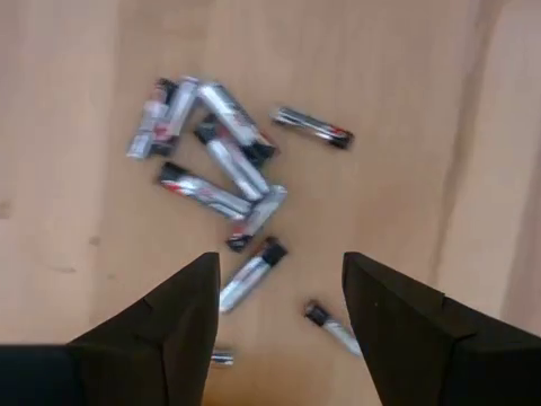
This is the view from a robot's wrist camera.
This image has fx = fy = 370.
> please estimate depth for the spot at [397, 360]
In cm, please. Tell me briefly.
Seen from the camera, the spot at [397, 360] lies at a depth of 7.9 cm.
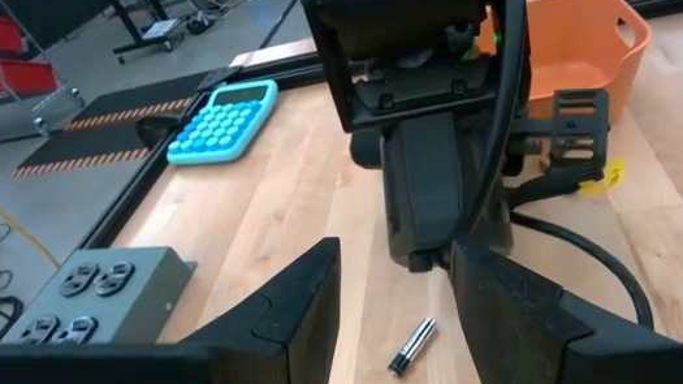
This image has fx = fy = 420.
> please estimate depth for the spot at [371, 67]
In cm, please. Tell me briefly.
Seen from the camera, the spot at [371, 67] lies at a depth of 17.6 cm.
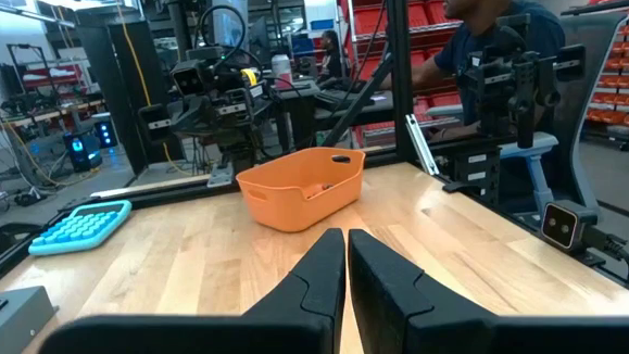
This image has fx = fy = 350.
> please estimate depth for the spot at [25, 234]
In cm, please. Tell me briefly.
Seen from the camera, the spot at [25, 234] lies at a depth of 61.6 cm.
